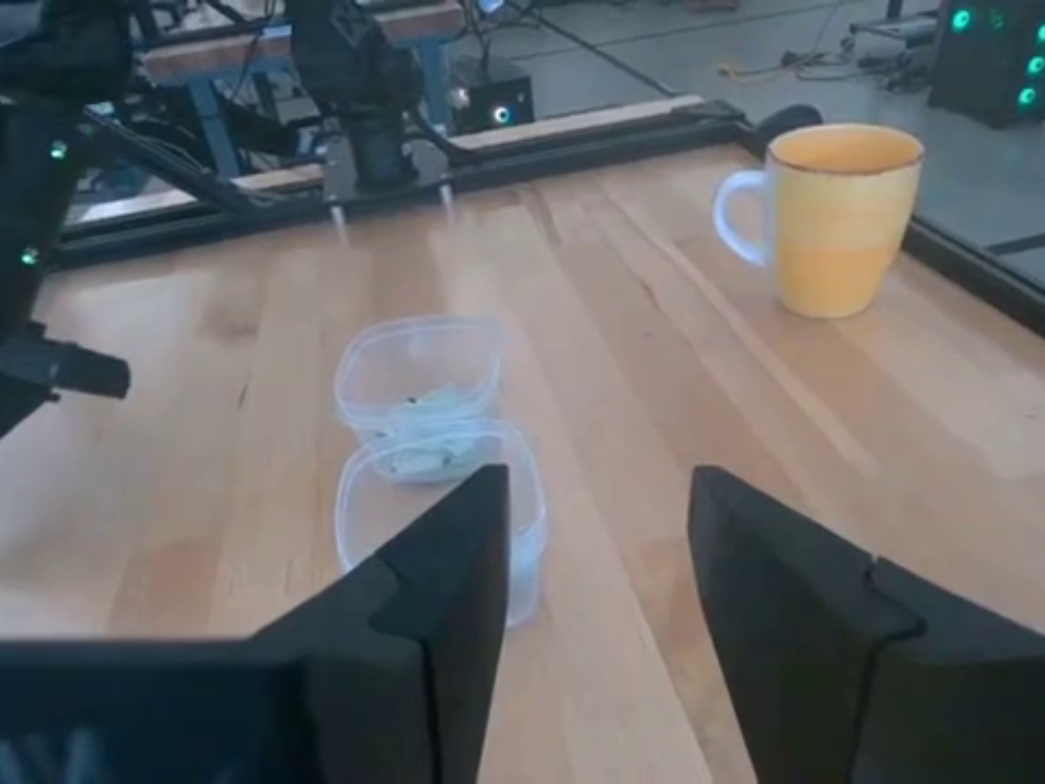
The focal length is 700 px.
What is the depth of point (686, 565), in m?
0.318
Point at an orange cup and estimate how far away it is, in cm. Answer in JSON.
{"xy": [832, 186], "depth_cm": 40.5}
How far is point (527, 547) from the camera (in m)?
0.268
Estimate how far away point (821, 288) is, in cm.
45.1
